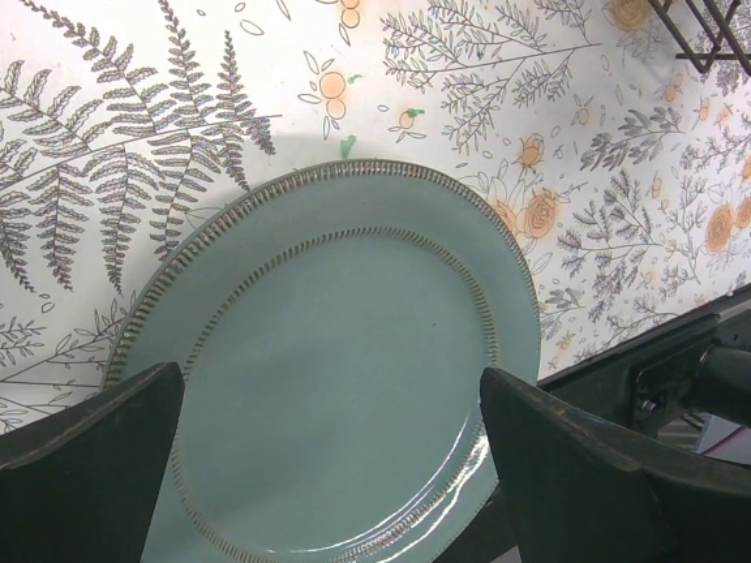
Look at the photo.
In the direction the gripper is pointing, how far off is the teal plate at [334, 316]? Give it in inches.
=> 2.5
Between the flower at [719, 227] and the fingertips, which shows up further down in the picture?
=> the fingertips
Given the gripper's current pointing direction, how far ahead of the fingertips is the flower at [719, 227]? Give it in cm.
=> 24.4
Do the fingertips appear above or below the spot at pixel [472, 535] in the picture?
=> above
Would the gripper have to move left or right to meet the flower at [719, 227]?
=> right
